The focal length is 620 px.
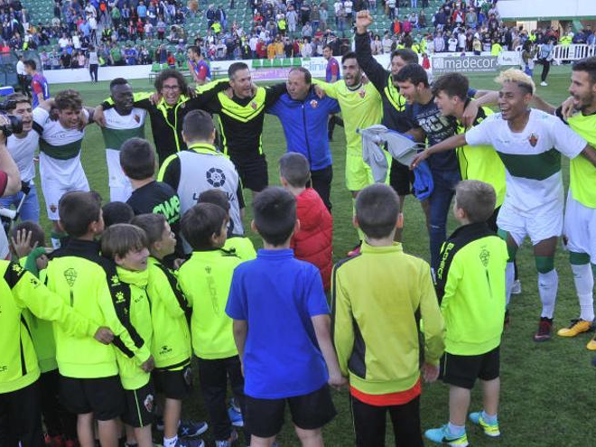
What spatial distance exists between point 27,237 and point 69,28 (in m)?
38.7

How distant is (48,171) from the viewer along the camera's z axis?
6926mm

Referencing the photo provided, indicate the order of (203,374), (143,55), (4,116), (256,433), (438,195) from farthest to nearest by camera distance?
(143,55) → (438,195) → (4,116) → (203,374) → (256,433)

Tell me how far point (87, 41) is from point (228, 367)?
3757 centimetres

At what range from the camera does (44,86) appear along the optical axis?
1928cm

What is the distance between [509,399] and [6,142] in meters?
5.40

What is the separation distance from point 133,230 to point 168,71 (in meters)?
4.11

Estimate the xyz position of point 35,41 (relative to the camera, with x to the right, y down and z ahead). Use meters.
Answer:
(-15.45, -10.75, 36.81)

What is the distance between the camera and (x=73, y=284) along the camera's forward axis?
353cm

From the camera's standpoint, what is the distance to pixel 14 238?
4088 mm

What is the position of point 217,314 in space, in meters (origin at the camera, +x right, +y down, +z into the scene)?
(-0.49, 0.55, 3.76)

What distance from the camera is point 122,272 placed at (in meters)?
3.58

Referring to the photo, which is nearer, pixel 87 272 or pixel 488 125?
pixel 87 272

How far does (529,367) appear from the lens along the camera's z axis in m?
4.86

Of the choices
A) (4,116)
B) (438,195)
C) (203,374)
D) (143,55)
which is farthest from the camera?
(143,55)

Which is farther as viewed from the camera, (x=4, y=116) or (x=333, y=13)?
(x=333, y=13)

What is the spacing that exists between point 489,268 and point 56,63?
36734 mm

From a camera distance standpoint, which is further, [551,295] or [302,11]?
[302,11]

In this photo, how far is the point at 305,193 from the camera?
4.92m

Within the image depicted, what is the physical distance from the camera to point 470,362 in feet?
12.0

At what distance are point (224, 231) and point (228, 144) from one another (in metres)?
3.86

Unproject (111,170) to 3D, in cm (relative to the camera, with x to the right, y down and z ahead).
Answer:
(-224, -64, 750)

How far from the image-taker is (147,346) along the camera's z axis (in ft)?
12.0
